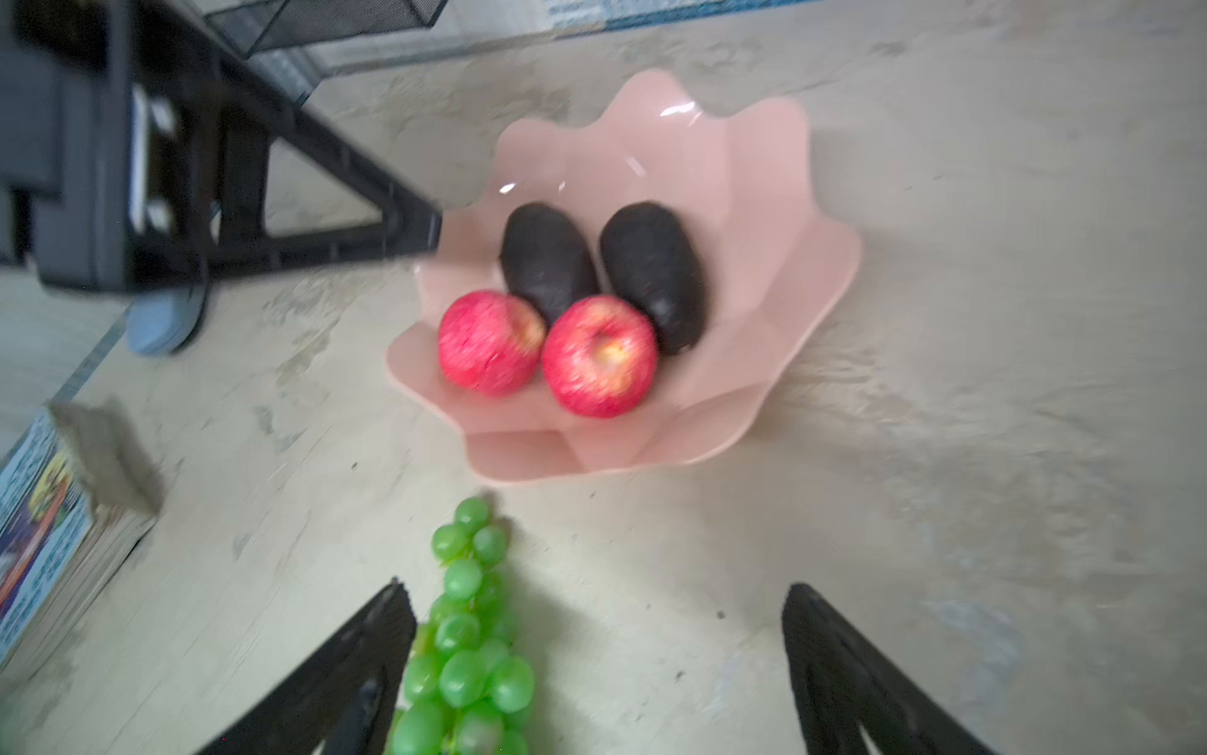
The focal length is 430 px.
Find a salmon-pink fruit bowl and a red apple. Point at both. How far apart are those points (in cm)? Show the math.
Salmon-pink fruit bowl: pixel (723, 168), depth ≈ 26.1 cm
Red apple: pixel (601, 347), depth ≈ 20.0 cm
Difference in the image plane ≈ 13.0 cm
Depth difference = 26.1 - 20.0 = 6.1 cm
Distance = sqrt(difference in the image plane^2 + depth difference^2) = sqrt(13.0^2 + 6.1^2) = 14.4 cm
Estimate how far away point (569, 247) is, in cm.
24.6
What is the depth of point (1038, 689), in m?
0.157
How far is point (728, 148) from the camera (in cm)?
25.6
